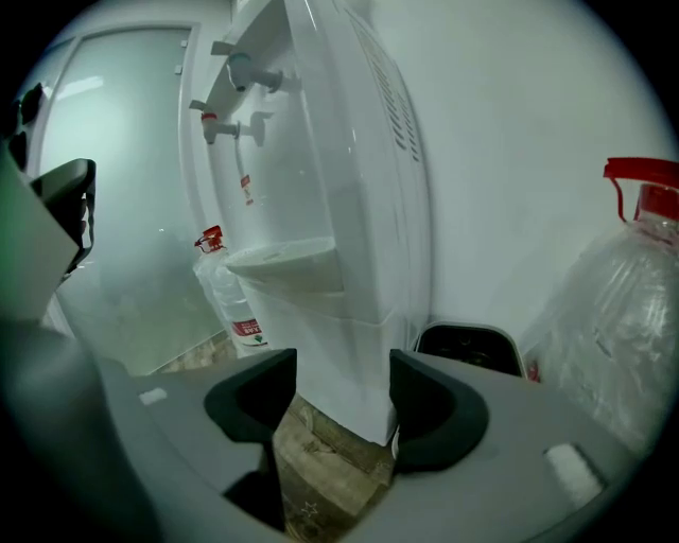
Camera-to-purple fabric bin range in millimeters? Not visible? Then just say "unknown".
unknown
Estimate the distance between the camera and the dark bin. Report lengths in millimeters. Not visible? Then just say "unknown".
About 277 millimeters from the camera.
